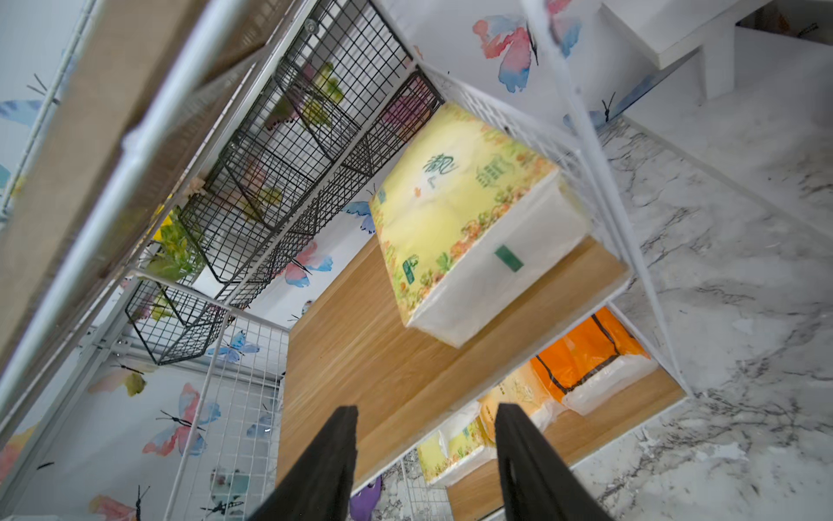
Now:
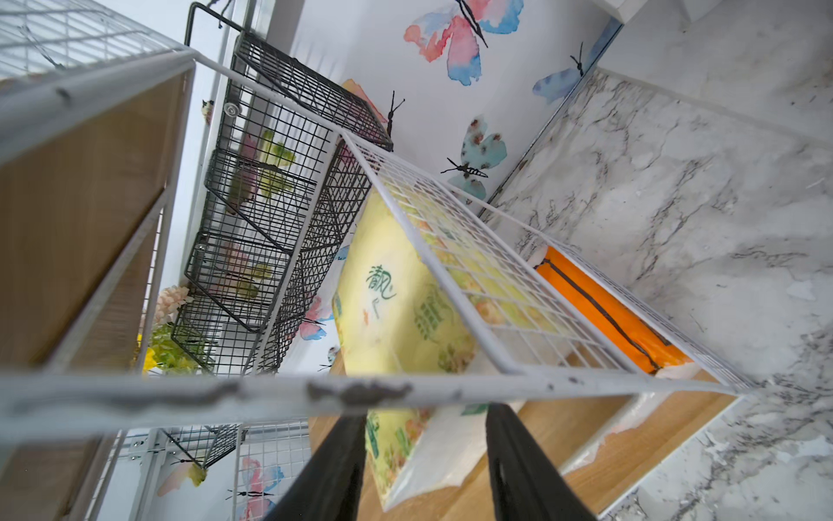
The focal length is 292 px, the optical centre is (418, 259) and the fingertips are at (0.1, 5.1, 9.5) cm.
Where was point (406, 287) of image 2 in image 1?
[470, 160]
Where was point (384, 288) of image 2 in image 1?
[444, 167]
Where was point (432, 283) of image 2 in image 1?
[498, 151]
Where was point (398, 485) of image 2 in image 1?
[429, 300]
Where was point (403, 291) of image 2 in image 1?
[466, 163]
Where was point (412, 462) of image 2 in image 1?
[449, 277]
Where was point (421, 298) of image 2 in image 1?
[485, 163]
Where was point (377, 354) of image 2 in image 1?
[429, 209]
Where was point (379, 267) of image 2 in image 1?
[441, 155]
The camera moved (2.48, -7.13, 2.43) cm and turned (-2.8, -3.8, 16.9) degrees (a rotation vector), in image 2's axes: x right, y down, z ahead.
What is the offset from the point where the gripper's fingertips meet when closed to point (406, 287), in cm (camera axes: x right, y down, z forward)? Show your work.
In image 1: (470, 160)
Lens distortion: small
Corrected for the turn = (470, 160) rotated by (2.8, 3.8, -16.9) degrees = (457, 129)
Parallax in y = 129 − 287 = -158 px
Pixels from centre = 129 − 259 = -130 px
Depth = (focal length × move down − pixels from centre × move ahead) ÷ parallax = (292 × (-7.13) − (-130) × 2.43) ÷ (-158) = (-2081.96 − (-315.9)) ÷ (-158) = -1766.06 ÷ (-158) = 11.2 cm
Right of the camera = (x − centre x) × depth ÷ focal length = (406 − 418) × 11.2 ÷ 292 = -0.5 cm
Down from the camera = (y − centre y) × depth ÷ focal length = (287 − 259) × 11.2 ÷ 292 = 1.1 cm
Offset = (right, down, depth) − fingertips = (-0.5, 1.1, 11.2) − (0.1, 5.1, 9.5) = (-0.6, -4.0, 1.7) cm
Between the fingers? no
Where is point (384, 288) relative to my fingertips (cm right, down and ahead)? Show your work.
In image 1: (444, 167)
Lens distortion: small
Corrected for the turn = (444, 167) rotated by (2.8, 3.8, -16.9) degrees = (433, 144)
Parallax in y = 144 − 288 = -144 px
Pixels from centre = 144 − 259 = -115 px
Depth = (focal length × move down − pixels from centre × move ahead) ÷ parallax = (292 × (-7.13) − (-115) × 2.43) ÷ (-144) = (-2081.96 − (-279.45)) ÷ (-144) = -1802.51 ÷ (-144) = 12.5 cm
Right of the camera = (x − centre x) × depth ÷ focal length = (384 − 418) × 12.5 ÷ 292 = -1.5 cm
Down from the camera = (y − centre y) × depth ÷ focal length = (288 − 259) × 12.5 ÷ 292 = 1.2 cm
Offset = (right, down, depth) − fingertips = (-1.5, 1.2, 12.5) − (0.1, 5.1, 9.5) = (-1.6, -3.9, 3.0) cm
Between the fingers? no
